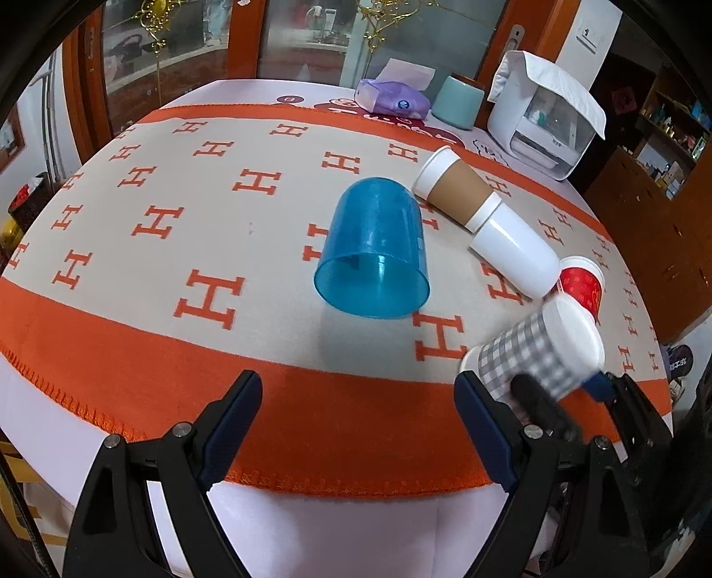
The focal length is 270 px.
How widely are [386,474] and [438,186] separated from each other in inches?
10.02

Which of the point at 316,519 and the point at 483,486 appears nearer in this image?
the point at 316,519

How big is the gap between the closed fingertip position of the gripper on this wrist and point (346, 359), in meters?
0.04

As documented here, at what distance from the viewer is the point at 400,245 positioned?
0.15 meters

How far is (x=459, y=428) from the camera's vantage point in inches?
6.35

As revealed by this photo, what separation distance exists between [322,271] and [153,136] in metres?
0.40

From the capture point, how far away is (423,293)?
174 mm

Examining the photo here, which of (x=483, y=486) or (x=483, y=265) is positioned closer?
(x=483, y=486)

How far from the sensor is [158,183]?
229mm

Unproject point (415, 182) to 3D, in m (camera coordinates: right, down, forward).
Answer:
(0.064, -0.124, 0.261)

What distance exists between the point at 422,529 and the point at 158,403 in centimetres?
18.0

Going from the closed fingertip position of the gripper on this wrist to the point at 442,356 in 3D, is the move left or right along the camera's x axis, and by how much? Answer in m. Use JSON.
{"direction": "right", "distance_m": 0.064}

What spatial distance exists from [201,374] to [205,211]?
0.15m

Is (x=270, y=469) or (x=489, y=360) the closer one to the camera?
(x=270, y=469)

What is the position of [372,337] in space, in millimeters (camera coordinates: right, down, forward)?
(12, 25, 186)

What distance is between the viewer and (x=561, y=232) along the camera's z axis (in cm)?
36.5

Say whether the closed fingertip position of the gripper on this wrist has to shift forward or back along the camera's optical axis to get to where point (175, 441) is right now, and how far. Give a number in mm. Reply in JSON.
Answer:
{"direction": "back", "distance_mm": 68}

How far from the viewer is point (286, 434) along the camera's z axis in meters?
0.14

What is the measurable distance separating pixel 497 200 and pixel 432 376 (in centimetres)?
18.9

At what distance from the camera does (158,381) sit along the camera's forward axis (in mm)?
135

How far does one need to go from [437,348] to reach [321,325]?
0.279ft

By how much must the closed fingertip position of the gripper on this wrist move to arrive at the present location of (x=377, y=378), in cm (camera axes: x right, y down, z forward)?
(1.5, 1.5, 4.0)

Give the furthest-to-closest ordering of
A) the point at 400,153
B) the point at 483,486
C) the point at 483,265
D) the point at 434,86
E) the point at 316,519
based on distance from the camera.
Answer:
the point at 434,86
the point at 400,153
the point at 483,265
the point at 483,486
the point at 316,519

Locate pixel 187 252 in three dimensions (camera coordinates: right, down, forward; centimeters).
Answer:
(-13.6, -4.0, 19.1)

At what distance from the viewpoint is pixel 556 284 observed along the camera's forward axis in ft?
0.74

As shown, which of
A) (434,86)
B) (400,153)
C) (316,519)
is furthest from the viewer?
(434,86)

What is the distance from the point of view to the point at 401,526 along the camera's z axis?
12.1 cm
